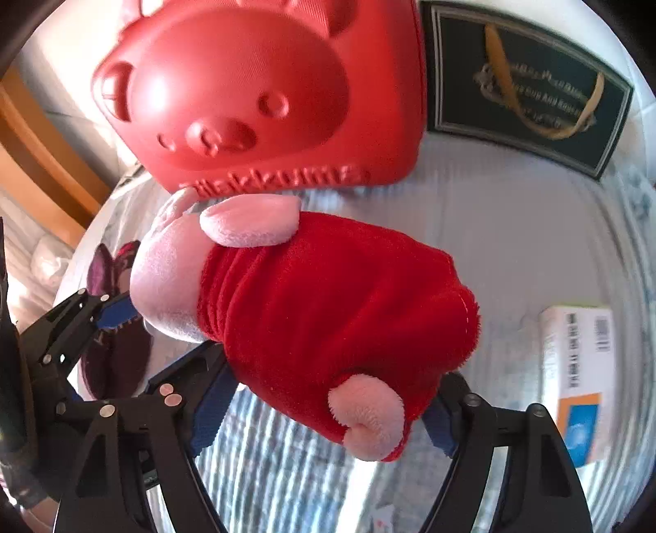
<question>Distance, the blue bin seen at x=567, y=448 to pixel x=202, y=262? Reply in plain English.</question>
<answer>I'd need a view that shows the blue bin, and this one doesn't.</answer>
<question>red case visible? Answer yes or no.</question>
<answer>Yes.</answer>
